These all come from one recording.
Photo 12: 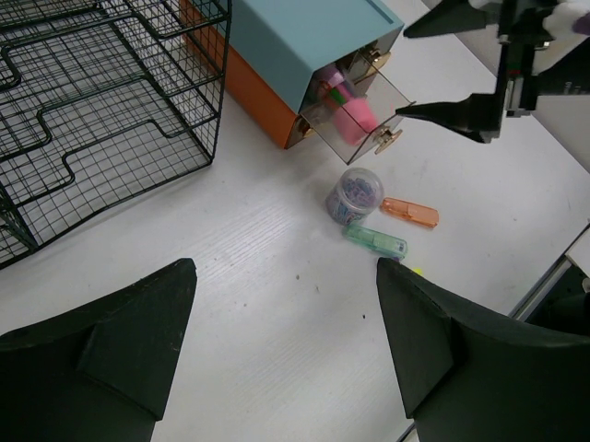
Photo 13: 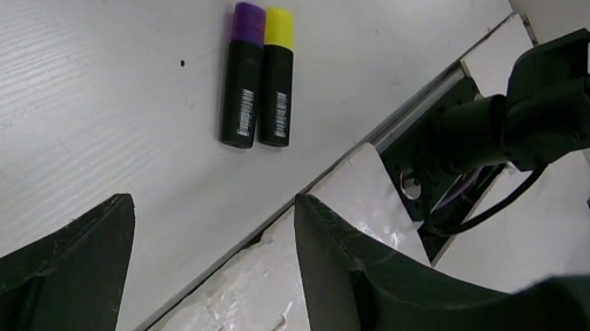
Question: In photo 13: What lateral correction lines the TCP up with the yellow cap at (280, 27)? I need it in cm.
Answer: 4 centimeters to the right

